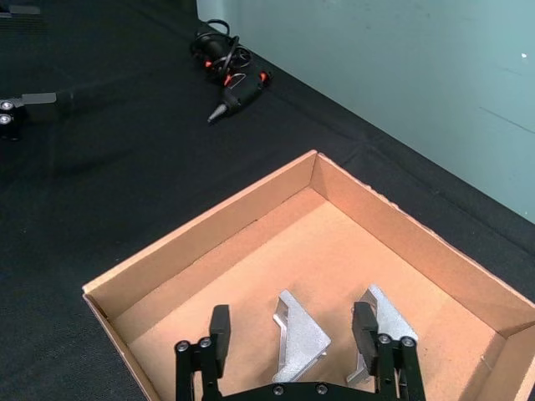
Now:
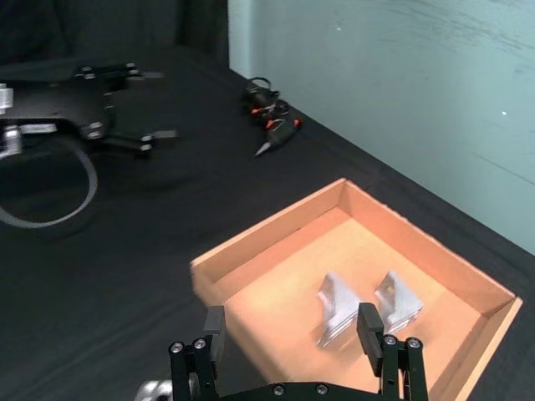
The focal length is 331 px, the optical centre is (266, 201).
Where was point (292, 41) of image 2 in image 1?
out of view
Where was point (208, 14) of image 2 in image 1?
out of view
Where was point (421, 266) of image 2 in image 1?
[417, 266]
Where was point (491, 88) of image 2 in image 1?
[510, 23]
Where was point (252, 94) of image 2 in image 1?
[205, 42]
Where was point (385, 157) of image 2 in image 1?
[379, 116]
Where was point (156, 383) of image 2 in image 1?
out of view
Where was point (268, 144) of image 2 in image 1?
[224, 106]
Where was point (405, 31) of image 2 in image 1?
out of view
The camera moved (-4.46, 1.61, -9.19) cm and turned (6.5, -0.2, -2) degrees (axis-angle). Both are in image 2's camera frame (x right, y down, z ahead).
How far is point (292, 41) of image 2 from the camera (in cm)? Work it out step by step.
Same point in image 1: out of view, so can't triangulate
Depth ~ 87.8 cm
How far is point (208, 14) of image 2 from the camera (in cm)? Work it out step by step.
Same point in image 1: out of view, so can't triangulate
Depth ~ 85.9 cm
